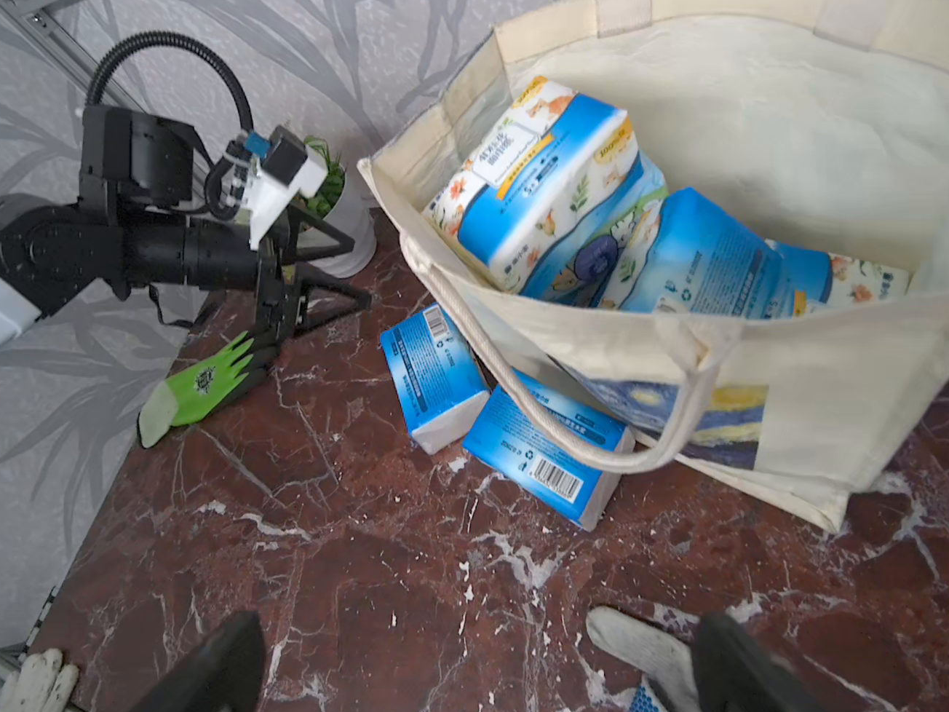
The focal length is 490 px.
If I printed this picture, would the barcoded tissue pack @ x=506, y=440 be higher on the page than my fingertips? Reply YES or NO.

YES

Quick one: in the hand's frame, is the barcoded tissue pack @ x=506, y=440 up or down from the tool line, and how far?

18.8 cm down

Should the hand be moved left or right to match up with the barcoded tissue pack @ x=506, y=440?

right

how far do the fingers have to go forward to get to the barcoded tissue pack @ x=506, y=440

31.4 cm

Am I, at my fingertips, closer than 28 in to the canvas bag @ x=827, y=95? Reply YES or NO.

YES

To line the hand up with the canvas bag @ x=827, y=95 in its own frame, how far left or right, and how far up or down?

22.8 cm right, then 8.4 cm up

